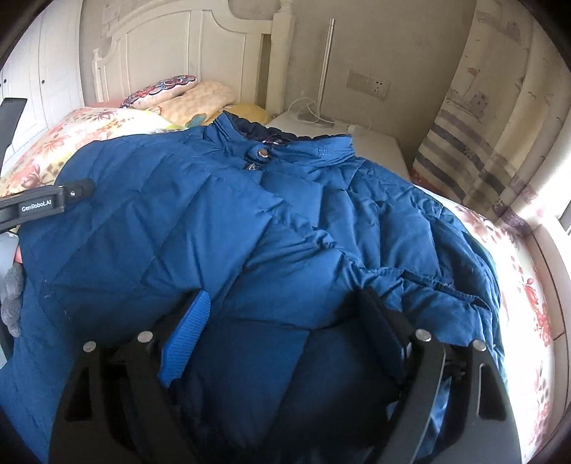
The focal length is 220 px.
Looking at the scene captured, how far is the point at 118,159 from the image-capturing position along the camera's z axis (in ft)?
0.475

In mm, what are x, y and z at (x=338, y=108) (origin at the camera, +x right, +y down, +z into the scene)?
(227, -539, 805)

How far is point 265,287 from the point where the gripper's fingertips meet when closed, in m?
0.028

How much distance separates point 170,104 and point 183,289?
83.3cm

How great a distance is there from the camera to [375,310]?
0.289 feet

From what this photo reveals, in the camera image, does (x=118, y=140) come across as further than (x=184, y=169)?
Yes

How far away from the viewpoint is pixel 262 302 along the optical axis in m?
0.103

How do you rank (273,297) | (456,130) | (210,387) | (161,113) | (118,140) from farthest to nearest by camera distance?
(161,113)
(456,130)
(118,140)
(273,297)
(210,387)

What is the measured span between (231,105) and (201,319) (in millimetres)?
1009

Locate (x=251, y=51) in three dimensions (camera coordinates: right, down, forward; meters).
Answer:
(-0.140, -0.785, 0.690)

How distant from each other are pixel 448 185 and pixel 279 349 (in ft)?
2.354

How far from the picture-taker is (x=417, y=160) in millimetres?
622

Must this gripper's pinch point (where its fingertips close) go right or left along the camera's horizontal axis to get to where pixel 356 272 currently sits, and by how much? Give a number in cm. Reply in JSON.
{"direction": "right", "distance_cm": 3.8}

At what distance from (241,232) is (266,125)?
725 millimetres

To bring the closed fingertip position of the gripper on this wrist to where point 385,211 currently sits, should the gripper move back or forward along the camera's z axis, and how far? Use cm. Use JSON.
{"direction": "forward", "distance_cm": 3.3}

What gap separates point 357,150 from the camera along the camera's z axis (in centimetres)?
65.2

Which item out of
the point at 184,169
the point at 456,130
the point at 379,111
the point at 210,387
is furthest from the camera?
the point at 379,111

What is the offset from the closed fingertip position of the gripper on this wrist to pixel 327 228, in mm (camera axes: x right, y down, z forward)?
(26, -42, 11)

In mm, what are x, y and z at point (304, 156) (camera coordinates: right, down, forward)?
(20, -80, 211)

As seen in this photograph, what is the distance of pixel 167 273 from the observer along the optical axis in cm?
9.8

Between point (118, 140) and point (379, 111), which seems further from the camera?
point (379, 111)

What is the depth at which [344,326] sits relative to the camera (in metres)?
0.100

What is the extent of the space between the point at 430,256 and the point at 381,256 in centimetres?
4.0

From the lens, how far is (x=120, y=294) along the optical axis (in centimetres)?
8.8

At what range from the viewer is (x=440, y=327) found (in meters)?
0.091

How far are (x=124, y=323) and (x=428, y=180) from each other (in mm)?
767

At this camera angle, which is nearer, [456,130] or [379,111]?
[456,130]
